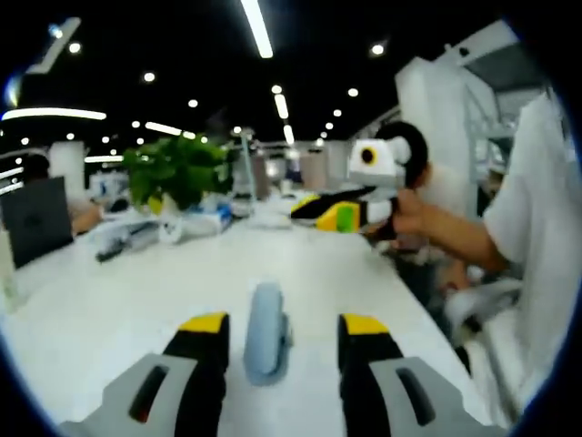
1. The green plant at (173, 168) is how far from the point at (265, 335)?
The distance is about 39.6 centimeters.
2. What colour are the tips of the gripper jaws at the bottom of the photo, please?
Yellow and black.
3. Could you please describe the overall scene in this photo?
This is a wide-angle view of a white table in a large indoor space with a dark ceiling and many bright lights. A gripper's two jaws reach in from the bottom on either side of an elongated object, and a person on the right is holding another device. A leafy plant and assorted clutter sit toward the far end of the table.
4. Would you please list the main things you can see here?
I can see a white table, an elongated blue-grey object, two gripper jaws, a leafy green plant, a dark screen-like panel, ceiling lights and a person holding a device.
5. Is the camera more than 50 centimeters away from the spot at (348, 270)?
Nope.
